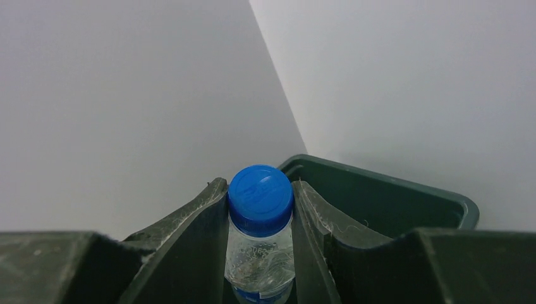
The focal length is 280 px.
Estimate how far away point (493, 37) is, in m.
0.235
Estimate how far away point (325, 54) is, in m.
0.401
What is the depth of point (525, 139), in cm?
26.2
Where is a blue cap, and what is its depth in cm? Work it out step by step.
Pixel: (261, 197)
Edge pixels: (260, 164), (260, 237)
Apparent span = 237 - 164 = 73 px
True span ≈ 3.2 cm
Distance = focal length × true span / apparent span = 280 × 3.2 / 73 = 12.3 cm
